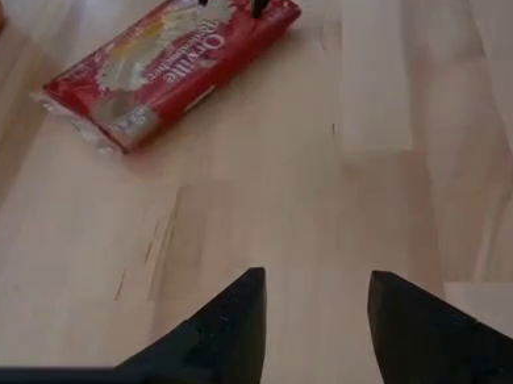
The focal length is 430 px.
Query: The bag @ [170, 62] within 10 centimeters of the fingers' ends? Write 1 for yes and 0 for no.
Result: 0
